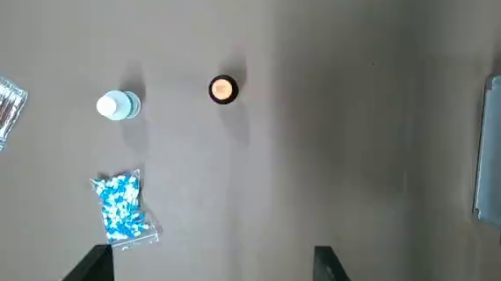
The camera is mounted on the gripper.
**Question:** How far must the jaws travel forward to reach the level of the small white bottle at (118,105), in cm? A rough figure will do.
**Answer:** 36

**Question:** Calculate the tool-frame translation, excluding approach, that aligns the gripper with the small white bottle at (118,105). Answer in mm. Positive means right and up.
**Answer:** [-169, 58]

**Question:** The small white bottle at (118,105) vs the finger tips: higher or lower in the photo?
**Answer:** higher

